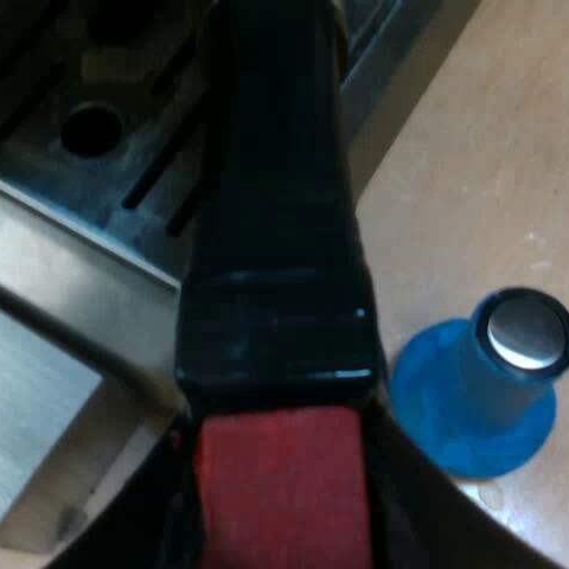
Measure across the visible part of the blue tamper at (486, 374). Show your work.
Real size: about 4.8 cm
Edge pixels: (458, 318), (530, 458)
Size in the image = sqrt((530 - 458)^2 + (458 - 318)^2) = 157 px
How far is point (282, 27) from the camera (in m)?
0.12
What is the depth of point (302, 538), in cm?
8.2
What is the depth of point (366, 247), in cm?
26.0
